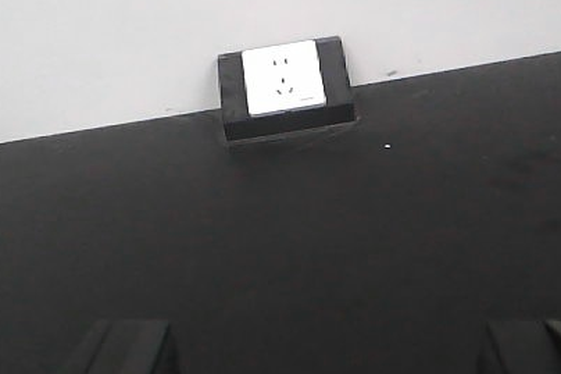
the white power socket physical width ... 82 millimetres
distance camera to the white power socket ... 764 millimetres
